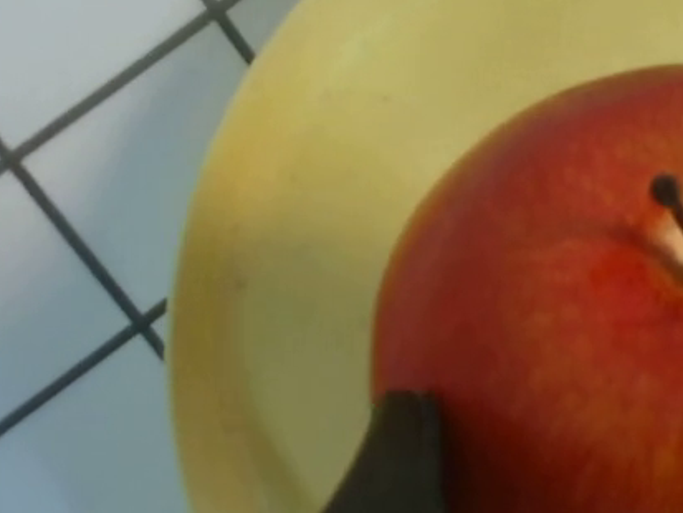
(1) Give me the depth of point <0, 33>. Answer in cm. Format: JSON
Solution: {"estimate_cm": 20.1}
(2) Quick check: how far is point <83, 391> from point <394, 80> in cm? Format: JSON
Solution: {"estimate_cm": 9.0}
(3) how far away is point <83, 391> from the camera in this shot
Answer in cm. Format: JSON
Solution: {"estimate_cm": 20.6}
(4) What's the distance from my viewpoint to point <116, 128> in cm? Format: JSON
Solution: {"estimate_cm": 20.3}
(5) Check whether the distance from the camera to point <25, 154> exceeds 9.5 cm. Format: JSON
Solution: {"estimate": true}
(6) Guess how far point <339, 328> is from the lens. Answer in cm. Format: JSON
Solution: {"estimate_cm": 20.6}
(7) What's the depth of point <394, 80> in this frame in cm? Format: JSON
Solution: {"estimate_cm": 20.4}
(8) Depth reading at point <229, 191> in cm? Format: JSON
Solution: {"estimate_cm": 19.4}
